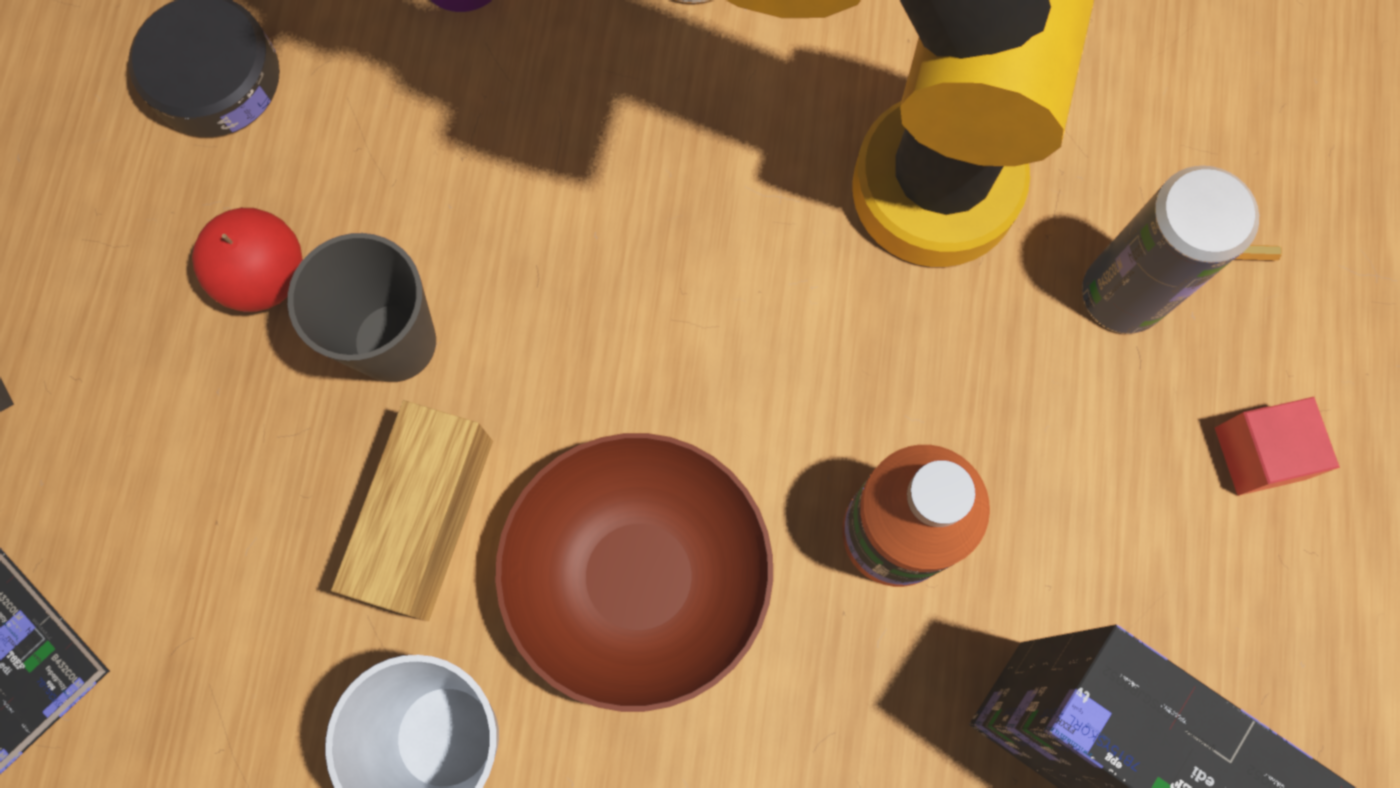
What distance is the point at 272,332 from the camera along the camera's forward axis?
2.460 ft

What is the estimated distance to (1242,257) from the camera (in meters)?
0.76

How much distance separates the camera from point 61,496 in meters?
0.72

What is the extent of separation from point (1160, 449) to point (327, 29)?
1.934 ft

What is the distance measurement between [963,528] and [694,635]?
6.98 inches

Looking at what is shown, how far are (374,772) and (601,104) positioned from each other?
42.5 cm

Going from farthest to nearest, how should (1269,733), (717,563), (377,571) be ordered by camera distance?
1. (717,563)
2. (377,571)
3. (1269,733)

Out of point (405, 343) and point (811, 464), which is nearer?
point (405, 343)

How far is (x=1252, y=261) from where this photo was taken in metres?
0.76

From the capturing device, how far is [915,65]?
59.3cm

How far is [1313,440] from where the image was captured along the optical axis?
2.261 feet

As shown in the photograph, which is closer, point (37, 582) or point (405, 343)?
point (405, 343)

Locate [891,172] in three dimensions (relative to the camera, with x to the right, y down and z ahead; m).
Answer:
(0.115, -0.133, 0.737)

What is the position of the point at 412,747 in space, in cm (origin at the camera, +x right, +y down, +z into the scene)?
(-16.1, 19.8, 68.6)

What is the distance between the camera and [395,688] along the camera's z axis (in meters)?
0.65

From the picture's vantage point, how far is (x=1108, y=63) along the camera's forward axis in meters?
0.79

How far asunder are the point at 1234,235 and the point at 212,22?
2.004 ft

